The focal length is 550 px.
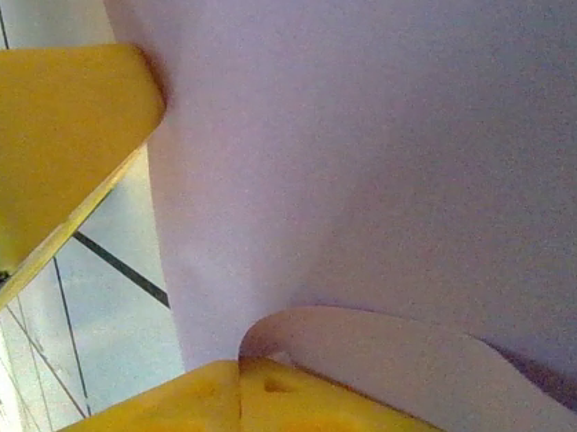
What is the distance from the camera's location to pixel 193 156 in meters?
0.10

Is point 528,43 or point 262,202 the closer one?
point 528,43

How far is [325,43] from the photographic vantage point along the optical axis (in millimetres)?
65

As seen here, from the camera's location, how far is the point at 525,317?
0.185 feet

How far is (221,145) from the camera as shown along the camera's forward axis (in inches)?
3.49

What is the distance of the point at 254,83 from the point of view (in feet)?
0.25

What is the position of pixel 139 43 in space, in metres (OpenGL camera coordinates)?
(-0.028, 0.033, -0.100)

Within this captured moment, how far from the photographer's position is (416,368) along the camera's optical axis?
70mm

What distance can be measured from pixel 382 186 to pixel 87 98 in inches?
1.95

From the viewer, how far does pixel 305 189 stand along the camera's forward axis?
7.6cm

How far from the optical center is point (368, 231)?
0.07 meters

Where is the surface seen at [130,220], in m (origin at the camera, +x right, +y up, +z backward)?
(-0.038, -0.001, -0.129)

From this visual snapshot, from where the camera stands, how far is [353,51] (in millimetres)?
62

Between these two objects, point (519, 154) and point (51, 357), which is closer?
point (519, 154)

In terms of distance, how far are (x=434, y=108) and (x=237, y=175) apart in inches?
1.53

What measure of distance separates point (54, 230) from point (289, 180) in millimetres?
36

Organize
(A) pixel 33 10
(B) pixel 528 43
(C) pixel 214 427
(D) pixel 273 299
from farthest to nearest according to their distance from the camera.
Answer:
(A) pixel 33 10, (D) pixel 273 299, (C) pixel 214 427, (B) pixel 528 43

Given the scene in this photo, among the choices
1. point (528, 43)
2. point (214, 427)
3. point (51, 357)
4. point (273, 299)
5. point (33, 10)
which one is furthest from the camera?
point (51, 357)

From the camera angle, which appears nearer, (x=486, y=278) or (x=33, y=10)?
(x=486, y=278)

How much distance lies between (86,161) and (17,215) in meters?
0.01

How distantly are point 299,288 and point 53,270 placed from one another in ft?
0.51

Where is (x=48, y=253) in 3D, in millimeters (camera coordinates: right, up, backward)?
(-46, -7, -100)

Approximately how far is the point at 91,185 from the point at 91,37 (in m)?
0.05
